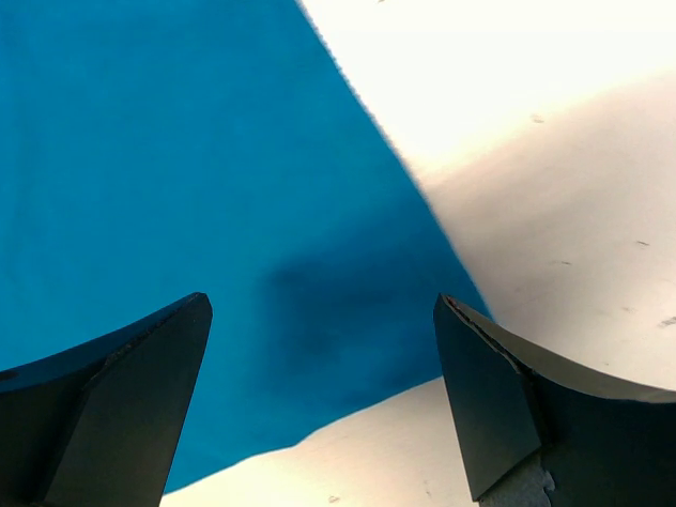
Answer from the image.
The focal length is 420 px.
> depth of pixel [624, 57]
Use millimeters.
Approximately 150 mm
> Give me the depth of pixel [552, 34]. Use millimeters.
Approximately 151 mm
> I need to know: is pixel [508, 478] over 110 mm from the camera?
No
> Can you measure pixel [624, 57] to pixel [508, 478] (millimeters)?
Approximately 150 mm
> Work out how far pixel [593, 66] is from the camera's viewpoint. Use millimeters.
Approximately 152 mm
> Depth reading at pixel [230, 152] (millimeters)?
Approximately 178 mm
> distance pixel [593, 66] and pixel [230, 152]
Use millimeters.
Approximately 143 mm
